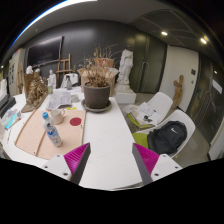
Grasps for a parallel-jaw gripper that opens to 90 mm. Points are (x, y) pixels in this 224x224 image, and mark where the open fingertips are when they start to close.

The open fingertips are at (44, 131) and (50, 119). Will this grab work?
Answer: No

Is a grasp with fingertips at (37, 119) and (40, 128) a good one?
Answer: No

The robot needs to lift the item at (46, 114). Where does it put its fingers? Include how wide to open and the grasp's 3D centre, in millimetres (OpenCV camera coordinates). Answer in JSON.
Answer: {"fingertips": [[40, 124], [53, 115]], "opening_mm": 83, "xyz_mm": [-291, 37, 306]}

